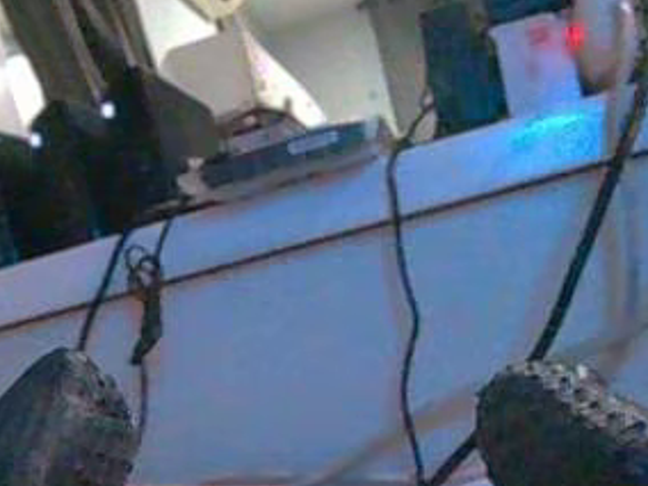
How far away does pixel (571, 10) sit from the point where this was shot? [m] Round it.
0.56 meters

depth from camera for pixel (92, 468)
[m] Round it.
0.09 meters

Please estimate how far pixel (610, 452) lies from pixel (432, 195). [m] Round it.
0.45 meters

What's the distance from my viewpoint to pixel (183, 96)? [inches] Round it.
27 inches

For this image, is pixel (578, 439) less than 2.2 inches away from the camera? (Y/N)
N

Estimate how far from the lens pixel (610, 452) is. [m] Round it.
0.08 meters

